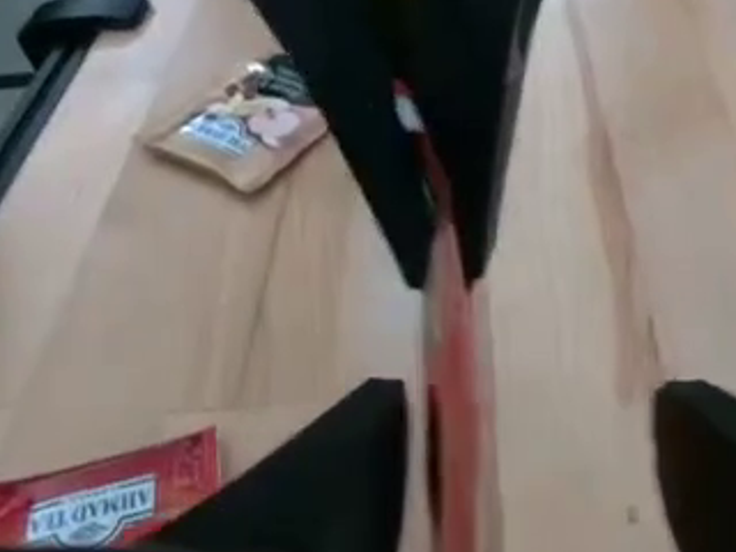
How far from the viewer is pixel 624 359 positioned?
0.203m

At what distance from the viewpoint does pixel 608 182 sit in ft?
0.824

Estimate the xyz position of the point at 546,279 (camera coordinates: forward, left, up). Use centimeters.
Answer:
(22.8, -5.5, -0.1)

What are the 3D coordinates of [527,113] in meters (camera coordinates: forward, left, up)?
(0.284, -0.062, 0.063)

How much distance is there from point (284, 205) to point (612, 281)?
0.387ft

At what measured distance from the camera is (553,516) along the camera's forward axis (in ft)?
0.586

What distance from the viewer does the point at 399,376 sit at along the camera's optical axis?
0.702 ft

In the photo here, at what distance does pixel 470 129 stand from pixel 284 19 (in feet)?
0.094

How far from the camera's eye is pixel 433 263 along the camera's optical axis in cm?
11.4

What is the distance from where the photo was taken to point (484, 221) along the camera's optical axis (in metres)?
0.110

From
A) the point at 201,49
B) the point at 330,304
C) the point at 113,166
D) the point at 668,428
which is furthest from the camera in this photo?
the point at 201,49

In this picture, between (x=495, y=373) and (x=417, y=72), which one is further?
(x=495, y=373)

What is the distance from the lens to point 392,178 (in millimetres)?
109

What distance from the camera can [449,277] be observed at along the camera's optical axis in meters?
0.114

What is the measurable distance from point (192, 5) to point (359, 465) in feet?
1.161

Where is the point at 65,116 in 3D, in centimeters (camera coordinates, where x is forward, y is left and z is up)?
(33.5, 12.7, 6.8)

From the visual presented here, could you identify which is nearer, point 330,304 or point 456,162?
point 456,162

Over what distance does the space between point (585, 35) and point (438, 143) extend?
24.1 cm

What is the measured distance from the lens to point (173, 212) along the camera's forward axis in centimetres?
27.9

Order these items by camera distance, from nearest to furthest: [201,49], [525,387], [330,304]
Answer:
[525,387], [330,304], [201,49]

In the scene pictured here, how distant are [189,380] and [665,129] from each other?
0.185m

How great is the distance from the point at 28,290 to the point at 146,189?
0.180 feet

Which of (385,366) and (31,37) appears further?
(31,37)
